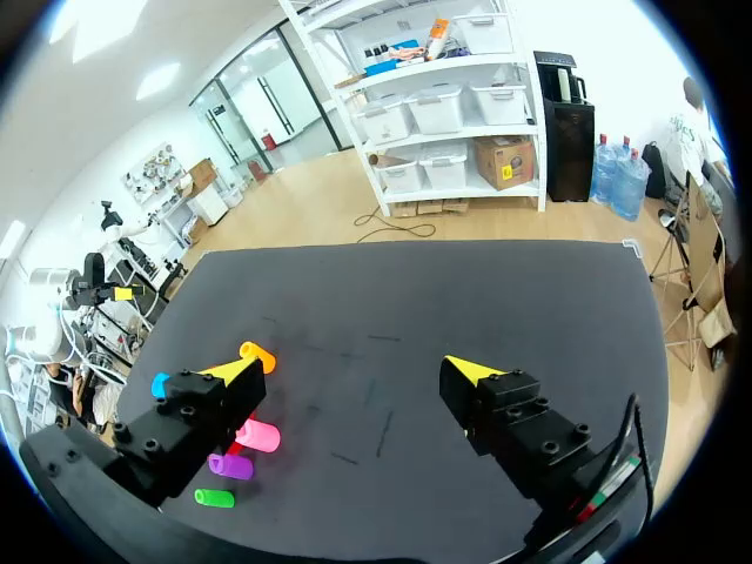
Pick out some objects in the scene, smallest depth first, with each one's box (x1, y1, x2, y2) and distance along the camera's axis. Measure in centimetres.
- purple plastic cup: [208, 455, 254, 479], 21.0 cm
- white storage bin: [471, 83, 526, 125], 85.4 cm
- white storage bin: [405, 83, 463, 134], 98.5 cm
- white metal shelf: [363, 114, 538, 153], 104.0 cm
- brown cardboard box: [475, 136, 535, 190], 110.7 cm
- white storage bin: [355, 94, 411, 145], 112.2 cm
- white storage bin: [419, 142, 468, 189], 127.6 cm
- white metal shelf: [383, 163, 539, 203], 132.1 cm
- brown cardboard box: [443, 199, 469, 213], 146.7 cm
- white storage bin: [376, 147, 424, 194], 149.6 cm
- brown cardboard box: [417, 200, 443, 215], 155.1 cm
- brown cardboard box: [390, 202, 417, 217], 165.2 cm
- brown cardboard box: [189, 159, 216, 196], 323.4 cm
- brown cardboard box: [189, 217, 209, 244], 337.8 cm

